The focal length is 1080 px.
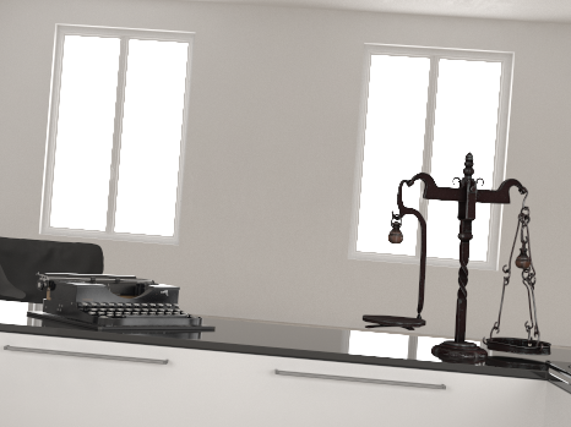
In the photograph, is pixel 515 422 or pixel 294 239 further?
pixel 294 239

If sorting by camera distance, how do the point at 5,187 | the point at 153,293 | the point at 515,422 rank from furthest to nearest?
the point at 5,187 > the point at 153,293 > the point at 515,422

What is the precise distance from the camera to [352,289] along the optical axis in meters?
13.2

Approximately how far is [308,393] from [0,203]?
1134 cm

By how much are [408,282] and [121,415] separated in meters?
11.0

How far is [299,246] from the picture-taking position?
43.3 feet

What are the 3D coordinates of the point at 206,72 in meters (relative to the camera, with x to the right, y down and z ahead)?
(-0.97, -1.72, 13.22)

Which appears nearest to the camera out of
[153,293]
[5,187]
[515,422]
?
[515,422]

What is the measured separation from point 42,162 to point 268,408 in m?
11.2

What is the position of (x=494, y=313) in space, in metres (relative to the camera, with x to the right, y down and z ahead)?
(2.47, 1.20, 13.23)

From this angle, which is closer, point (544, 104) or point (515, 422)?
point (515, 422)

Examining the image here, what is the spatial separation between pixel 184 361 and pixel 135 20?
11.2 metres

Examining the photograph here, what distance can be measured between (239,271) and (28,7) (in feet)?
13.7

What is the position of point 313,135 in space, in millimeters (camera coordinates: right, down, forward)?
(325, -951, 13228)

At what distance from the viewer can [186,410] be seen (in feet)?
7.97

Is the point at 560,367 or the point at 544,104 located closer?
the point at 560,367

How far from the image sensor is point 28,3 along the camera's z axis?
1321cm

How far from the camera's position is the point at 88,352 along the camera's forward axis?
95.5 inches

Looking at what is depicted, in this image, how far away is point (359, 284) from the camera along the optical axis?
1322 cm

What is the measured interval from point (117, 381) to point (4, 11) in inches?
456

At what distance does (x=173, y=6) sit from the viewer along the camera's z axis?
521 inches

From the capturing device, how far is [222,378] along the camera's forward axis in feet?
7.97

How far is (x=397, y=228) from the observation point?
2.56 meters
